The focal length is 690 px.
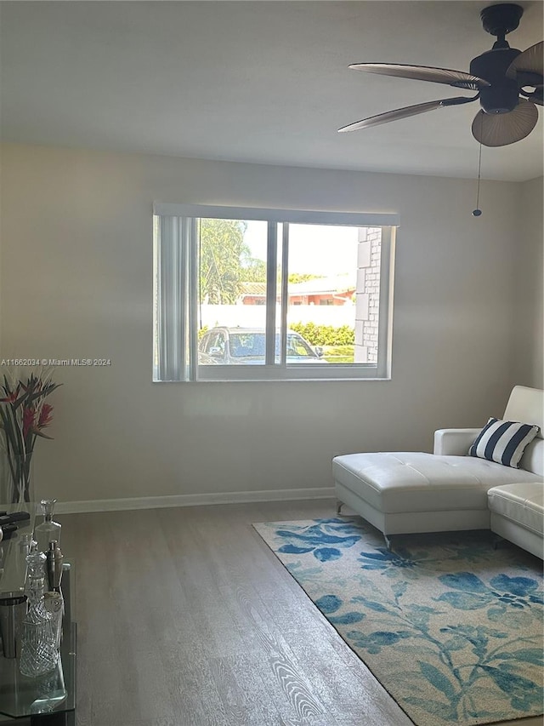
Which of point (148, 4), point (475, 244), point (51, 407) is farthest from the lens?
point (475, 244)

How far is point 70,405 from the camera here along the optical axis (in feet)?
15.6

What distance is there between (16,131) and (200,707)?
11.2 feet

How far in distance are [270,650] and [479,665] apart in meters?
0.85

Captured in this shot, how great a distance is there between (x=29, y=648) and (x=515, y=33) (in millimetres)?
2817

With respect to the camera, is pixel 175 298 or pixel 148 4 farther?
pixel 175 298

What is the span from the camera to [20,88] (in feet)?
11.1

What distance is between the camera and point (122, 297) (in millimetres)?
4812

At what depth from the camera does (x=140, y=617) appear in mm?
3195

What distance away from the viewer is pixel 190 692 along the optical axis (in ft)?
8.43

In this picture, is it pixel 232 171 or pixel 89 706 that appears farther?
pixel 232 171

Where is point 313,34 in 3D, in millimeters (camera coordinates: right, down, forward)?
(158, -1261, 2652)

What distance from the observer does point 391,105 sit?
3596 millimetres

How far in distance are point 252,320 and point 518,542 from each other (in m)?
2.40

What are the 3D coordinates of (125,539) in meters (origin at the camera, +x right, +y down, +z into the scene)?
(-0.91, 1.09, 4.26)

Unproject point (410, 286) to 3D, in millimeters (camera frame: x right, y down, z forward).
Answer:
(1081, -598, 5398)

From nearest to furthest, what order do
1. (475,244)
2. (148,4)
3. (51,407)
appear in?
(148,4)
(51,407)
(475,244)

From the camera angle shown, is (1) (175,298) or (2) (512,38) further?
(1) (175,298)

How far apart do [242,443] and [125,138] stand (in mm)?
2265

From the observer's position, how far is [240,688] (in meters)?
2.59

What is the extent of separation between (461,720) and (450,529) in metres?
1.75

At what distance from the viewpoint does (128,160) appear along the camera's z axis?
4750 mm

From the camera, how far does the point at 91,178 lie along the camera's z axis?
15.4ft
